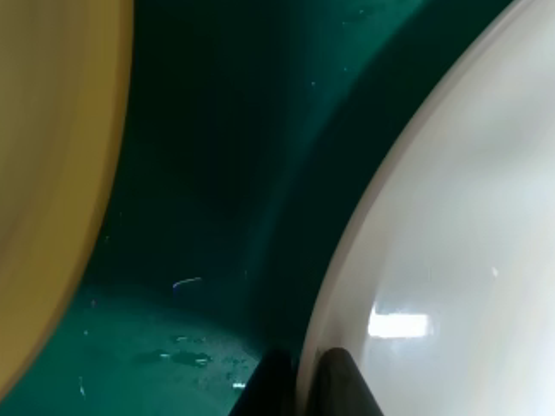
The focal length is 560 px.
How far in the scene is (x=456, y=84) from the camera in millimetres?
82

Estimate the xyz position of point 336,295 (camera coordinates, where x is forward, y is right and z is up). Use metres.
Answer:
(0.095, 0.010, -0.015)

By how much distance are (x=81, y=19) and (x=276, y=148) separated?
3.3 centimetres

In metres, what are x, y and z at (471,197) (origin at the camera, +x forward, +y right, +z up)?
(0.088, 0.031, 0.002)

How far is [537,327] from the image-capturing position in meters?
0.101

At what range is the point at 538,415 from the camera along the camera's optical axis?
0.362 feet

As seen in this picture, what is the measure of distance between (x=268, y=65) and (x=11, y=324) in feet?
0.191

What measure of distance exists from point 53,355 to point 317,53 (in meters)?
0.070

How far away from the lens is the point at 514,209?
0.294 ft

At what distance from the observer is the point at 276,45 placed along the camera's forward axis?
0.082 m

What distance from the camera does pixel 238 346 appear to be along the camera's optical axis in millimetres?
102

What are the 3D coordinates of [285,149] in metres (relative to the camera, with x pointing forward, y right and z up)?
(0.087, 0.001, 0.009)

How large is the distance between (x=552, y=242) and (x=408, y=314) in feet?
0.091

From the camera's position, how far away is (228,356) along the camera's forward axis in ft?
0.340

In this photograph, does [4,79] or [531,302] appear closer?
[4,79]

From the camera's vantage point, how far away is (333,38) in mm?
82

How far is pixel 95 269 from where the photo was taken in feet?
0.304

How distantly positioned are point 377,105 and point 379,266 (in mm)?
27

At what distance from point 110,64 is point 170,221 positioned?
27 millimetres
